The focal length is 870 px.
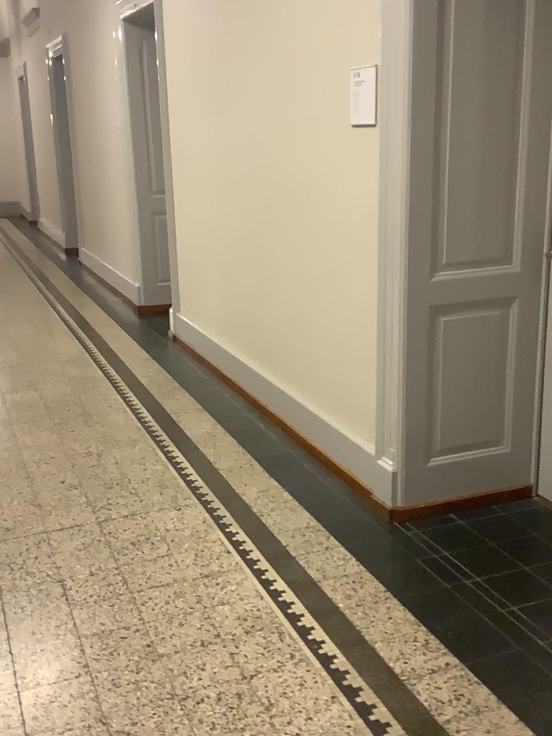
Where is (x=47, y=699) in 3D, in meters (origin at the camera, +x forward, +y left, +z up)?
(2.42, 0.63, -0.91)

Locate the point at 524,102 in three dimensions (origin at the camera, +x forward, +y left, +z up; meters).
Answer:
(3.20, -0.92, 0.98)

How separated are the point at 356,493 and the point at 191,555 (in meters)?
0.82

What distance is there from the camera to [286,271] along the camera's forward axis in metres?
4.36

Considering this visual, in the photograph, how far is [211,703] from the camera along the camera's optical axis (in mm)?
2384

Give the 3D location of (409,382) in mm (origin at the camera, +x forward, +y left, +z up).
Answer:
(3320, -510, -55)

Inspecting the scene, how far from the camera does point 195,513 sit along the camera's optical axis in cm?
356

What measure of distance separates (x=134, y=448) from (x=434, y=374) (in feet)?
5.31

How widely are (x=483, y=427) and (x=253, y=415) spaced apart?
1570mm

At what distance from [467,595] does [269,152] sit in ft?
8.11

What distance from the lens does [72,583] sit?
3.02 meters

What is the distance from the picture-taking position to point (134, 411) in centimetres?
478

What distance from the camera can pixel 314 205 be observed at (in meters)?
3.92

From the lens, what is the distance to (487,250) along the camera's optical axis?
3.34 meters

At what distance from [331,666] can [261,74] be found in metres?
2.99

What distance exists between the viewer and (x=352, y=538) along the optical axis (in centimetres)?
332

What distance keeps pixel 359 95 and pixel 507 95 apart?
569 mm

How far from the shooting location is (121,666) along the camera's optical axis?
2554mm
